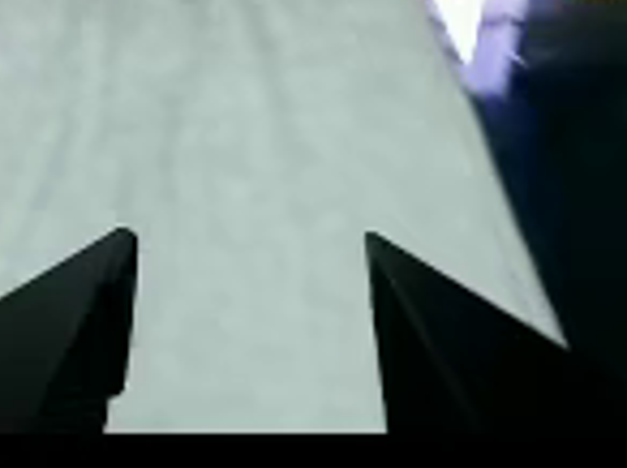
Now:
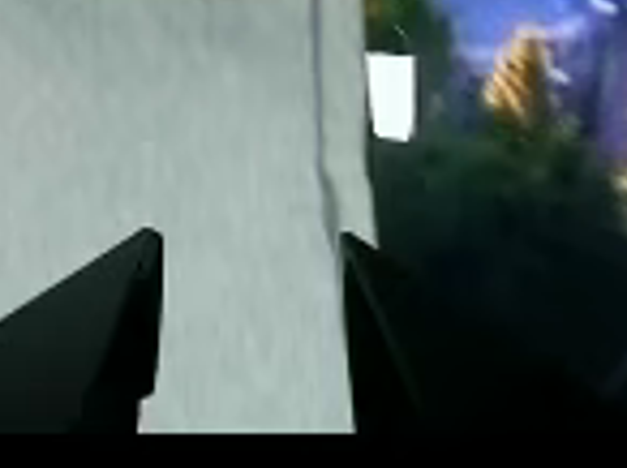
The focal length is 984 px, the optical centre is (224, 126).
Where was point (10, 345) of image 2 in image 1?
on the gripper
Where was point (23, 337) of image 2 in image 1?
on the gripper
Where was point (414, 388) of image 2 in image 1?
on the gripper
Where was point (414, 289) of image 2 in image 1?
on the gripper
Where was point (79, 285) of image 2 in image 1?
on the gripper
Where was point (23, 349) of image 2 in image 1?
on the gripper
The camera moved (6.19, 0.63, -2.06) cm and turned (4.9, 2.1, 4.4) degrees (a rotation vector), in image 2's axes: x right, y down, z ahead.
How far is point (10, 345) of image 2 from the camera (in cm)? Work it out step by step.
Match in image 1: it moves with the camera, so can't triangulate
Depth ≈ 13.7 cm
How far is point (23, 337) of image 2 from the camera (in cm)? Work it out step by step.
Match in image 1: it moves with the camera, so can't triangulate
Depth ≈ 14.0 cm
